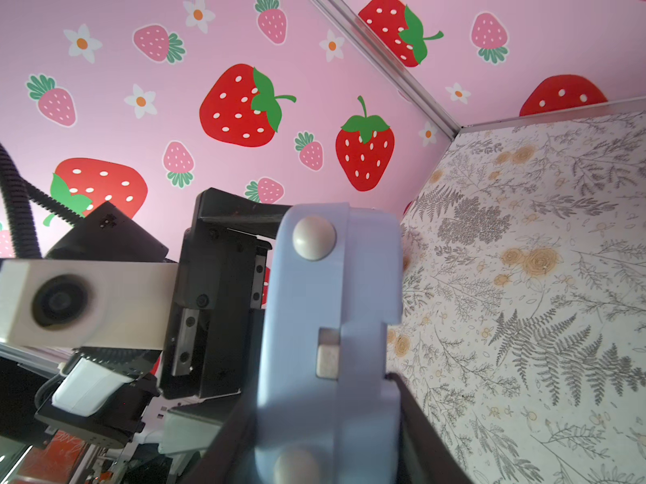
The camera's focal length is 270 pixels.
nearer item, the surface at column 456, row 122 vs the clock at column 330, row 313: the clock at column 330, row 313
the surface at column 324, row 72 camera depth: 66.2 centimetres
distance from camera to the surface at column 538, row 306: 35.8 centimetres
